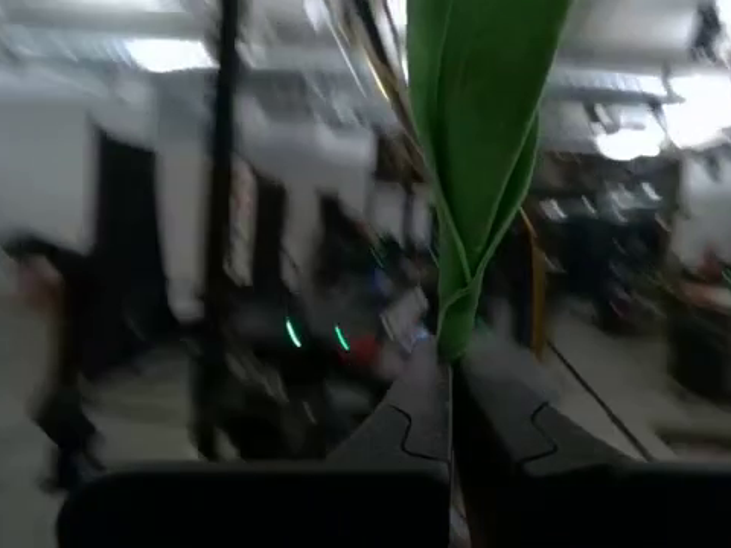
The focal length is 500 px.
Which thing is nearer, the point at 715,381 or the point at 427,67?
the point at 427,67

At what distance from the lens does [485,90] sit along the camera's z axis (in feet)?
0.337

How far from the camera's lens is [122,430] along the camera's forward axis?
288.5 centimetres

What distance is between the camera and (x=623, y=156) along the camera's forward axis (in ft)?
14.756

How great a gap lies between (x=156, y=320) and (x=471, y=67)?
4.069 m

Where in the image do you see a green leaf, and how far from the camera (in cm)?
(472, 139), 10.5 cm

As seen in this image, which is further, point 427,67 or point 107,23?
point 107,23

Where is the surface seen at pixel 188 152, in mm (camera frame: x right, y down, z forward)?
(-1342, -922, 3874)

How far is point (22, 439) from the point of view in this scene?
2.696 metres

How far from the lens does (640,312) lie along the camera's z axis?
4586 mm

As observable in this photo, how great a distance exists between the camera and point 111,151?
3.266 meters

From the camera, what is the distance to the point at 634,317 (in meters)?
4.630

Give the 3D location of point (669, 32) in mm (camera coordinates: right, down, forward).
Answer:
(2171, -1727, 3354)

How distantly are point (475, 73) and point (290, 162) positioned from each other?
5118 mm

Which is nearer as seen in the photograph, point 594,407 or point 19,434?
point 19,434

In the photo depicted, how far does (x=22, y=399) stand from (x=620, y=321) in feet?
15.992

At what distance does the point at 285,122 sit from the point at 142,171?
6.000 ft

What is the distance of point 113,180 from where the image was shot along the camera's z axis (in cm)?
329.0
